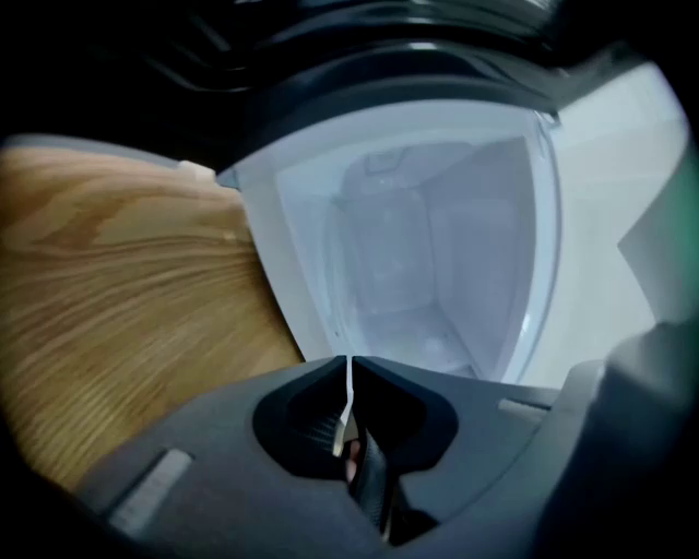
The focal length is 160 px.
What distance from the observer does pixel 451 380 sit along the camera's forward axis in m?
0.060

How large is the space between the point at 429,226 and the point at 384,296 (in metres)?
0.185

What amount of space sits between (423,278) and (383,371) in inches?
12.88

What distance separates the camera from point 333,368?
0.088 meters

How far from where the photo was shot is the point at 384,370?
0.078 meters

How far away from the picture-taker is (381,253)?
35.8 cm

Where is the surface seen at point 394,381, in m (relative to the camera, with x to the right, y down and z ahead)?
(0.021, 0.048, 0.068)

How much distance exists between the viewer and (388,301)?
1.257 feet

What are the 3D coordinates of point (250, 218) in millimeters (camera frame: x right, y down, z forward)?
(-60, -35, 87)

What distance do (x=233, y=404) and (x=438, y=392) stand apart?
8.4 cm

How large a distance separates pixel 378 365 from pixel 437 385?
3.4 centimetres

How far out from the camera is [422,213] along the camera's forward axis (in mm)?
313

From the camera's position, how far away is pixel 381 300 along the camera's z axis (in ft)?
1.256

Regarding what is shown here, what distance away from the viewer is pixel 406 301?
380mm

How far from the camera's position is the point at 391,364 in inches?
3.41

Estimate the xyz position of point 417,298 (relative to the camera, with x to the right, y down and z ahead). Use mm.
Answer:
(161, 51, 376)
